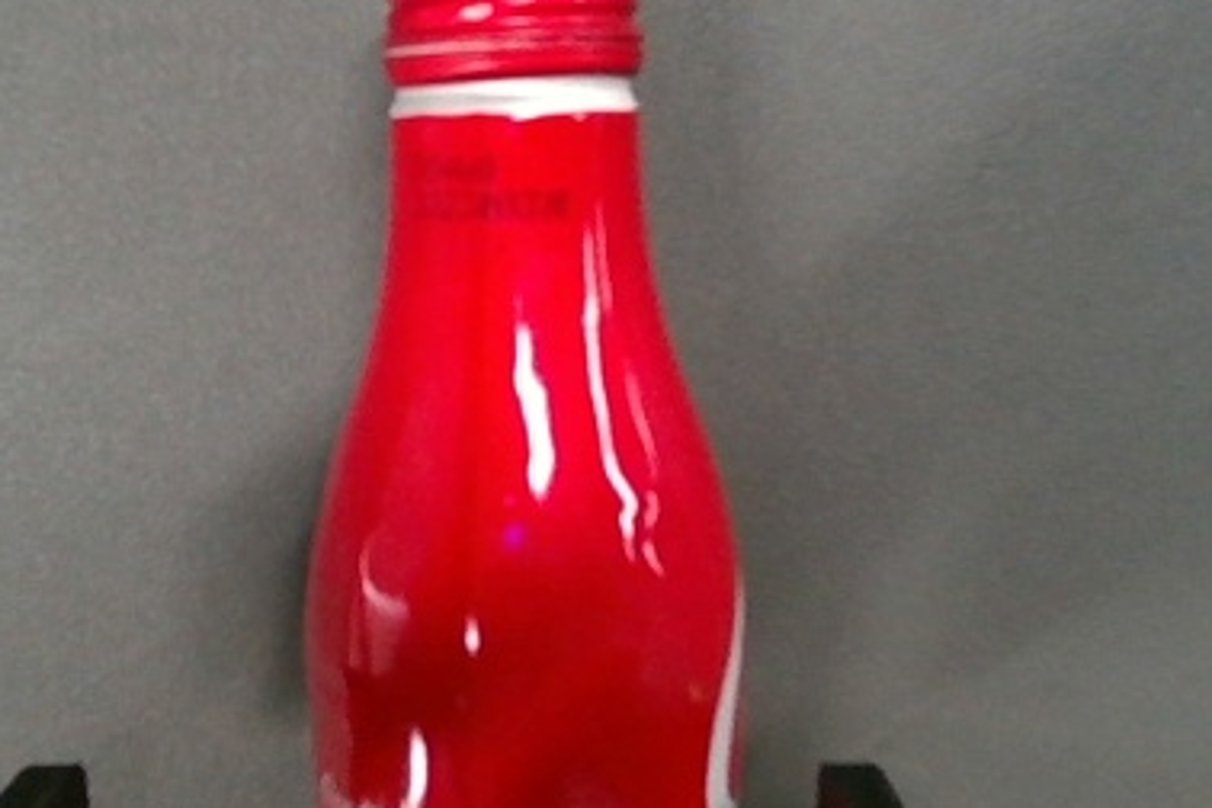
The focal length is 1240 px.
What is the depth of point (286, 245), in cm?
16.6
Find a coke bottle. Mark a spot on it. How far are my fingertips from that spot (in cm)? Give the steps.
Where the fingertips would meet: pixel (440, 788), depth ≈ 15.5 cm
Coke bottle: pixel (524, 556), depth ≈ 12.8 cm
Ahead = object depth − fingertip depth = 12.8 − 15.5 = -2.7 cm
Right of the fingertips ≈ 1.0 cm
Down from the fingertips ≈ -3.3 cm
Total distance = √(ahead² + right² + down²) = √((-2.7)² + 1.0² + (-3.3)²) = 4.4 cm
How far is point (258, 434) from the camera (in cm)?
17.0
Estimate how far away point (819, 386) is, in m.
0.17
